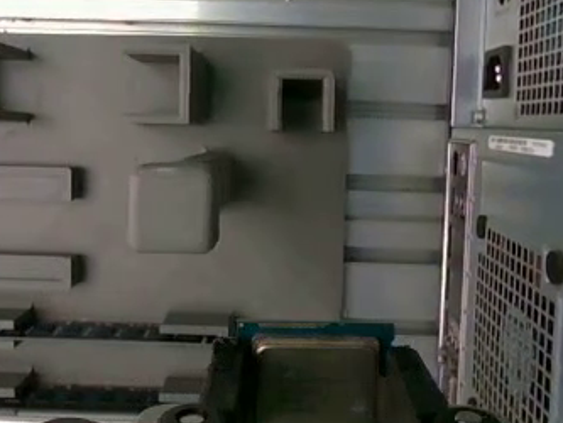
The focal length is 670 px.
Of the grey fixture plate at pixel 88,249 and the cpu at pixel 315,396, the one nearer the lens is the cpu.
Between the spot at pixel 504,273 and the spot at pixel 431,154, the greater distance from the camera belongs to the spot at pixel 431,154.
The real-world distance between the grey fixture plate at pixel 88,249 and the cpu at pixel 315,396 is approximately 235 mm.
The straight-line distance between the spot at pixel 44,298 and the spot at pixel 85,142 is 88 mm.
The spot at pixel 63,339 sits 352 mm from the camera.
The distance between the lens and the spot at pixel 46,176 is 352 mm.
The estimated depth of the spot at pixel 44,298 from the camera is 370 mm.
